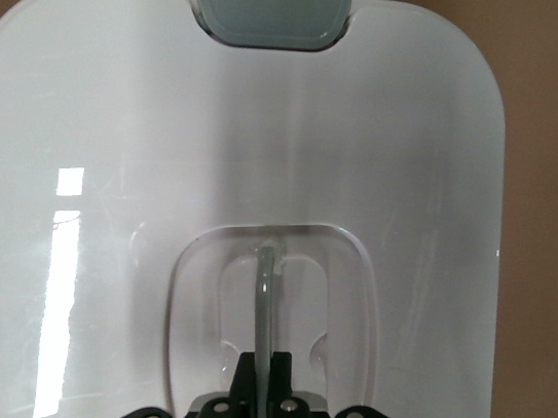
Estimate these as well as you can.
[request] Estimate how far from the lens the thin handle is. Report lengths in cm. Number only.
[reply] 16.9
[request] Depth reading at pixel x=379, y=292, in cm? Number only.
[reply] 21.0
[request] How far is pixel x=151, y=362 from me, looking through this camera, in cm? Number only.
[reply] 19.5
